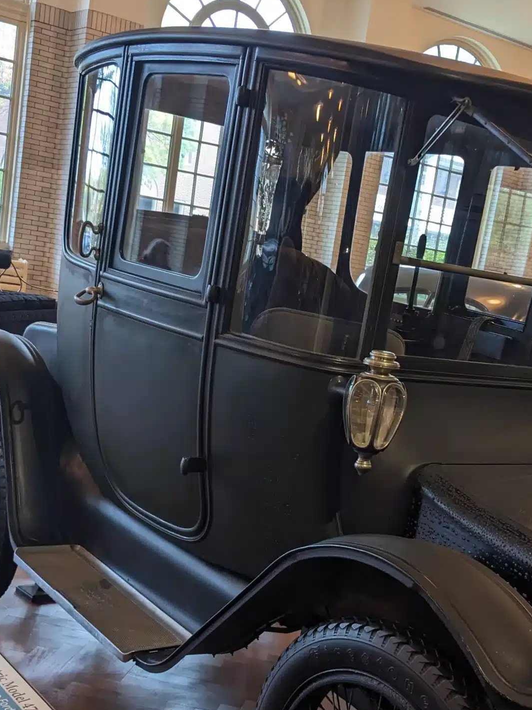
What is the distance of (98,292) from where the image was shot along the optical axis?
2.96 meters

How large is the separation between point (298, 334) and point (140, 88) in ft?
3.32

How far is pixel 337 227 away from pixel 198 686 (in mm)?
1652

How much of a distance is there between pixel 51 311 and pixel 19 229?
5.17m

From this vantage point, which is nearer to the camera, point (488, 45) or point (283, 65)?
point (283, 65)

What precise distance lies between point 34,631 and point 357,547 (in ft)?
6.39

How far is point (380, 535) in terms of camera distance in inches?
75.7

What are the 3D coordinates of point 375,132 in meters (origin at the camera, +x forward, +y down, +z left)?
(2.20, -0.51, -0.26)

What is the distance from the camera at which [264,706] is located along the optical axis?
78.1 inches

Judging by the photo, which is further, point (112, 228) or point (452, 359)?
point (112, 228)

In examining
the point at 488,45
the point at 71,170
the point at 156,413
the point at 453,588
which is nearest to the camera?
the point at 453,588

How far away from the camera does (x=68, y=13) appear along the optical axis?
1076 centimetres

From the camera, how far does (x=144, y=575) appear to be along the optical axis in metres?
2.83

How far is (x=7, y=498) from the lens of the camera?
10.3ft

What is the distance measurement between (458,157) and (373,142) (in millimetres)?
243

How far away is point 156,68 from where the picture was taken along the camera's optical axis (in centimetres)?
276

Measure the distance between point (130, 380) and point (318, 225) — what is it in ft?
2.71

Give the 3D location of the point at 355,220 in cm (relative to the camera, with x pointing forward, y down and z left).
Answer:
(231, -33, -22)

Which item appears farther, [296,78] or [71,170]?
[71,170]

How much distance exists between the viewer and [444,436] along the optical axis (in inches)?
90.1

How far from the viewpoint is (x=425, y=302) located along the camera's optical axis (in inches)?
91.9

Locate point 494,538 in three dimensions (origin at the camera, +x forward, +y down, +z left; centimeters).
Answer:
(197, 40, -49)

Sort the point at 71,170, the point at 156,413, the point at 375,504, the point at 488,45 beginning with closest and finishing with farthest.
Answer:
the point at 375,504 < the point at 156,413 < the point at 71,170 < the point at 488,45
